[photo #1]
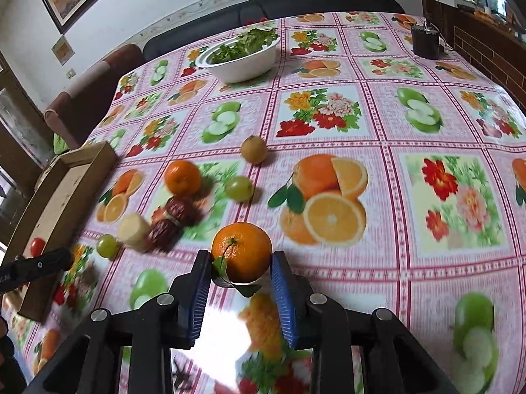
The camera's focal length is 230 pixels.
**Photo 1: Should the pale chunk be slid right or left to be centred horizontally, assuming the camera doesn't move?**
right

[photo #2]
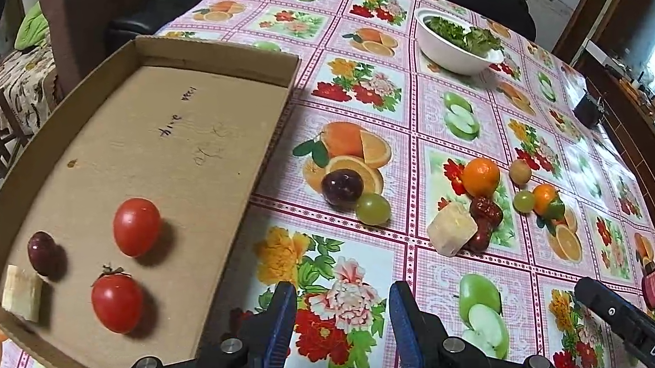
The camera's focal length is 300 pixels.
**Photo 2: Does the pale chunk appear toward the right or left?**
right

